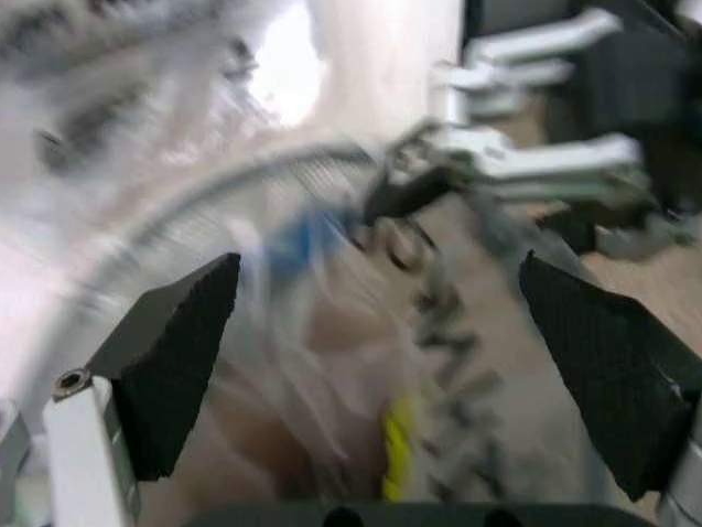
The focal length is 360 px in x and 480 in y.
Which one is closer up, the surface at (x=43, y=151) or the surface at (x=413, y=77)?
the surface at (x=43, y=151)
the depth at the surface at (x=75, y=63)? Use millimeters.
303 millimetres
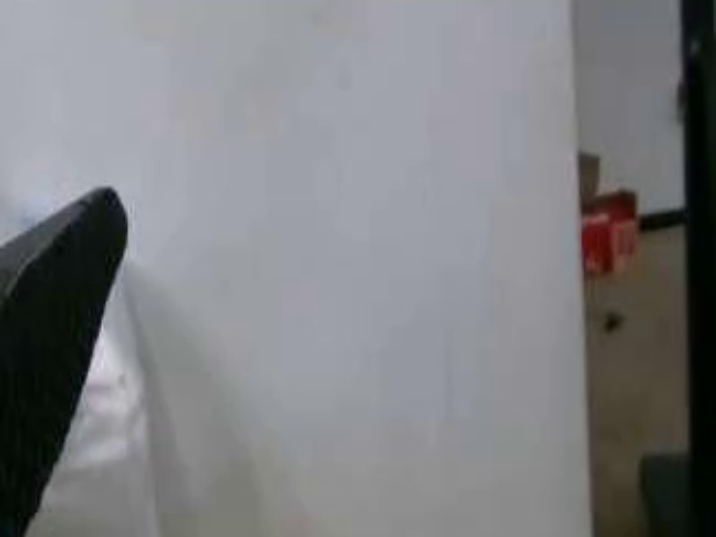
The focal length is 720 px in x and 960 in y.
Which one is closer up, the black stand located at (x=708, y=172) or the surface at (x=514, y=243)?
the surface at (x=514, y=243)
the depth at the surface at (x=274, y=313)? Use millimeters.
546 millimetres
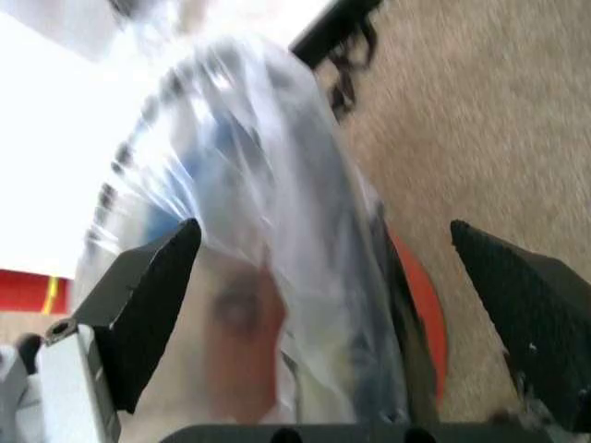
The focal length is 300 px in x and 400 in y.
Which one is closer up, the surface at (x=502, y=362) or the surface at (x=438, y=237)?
the surface at (x=502, y=362)
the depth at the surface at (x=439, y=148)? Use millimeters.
339 millimetres
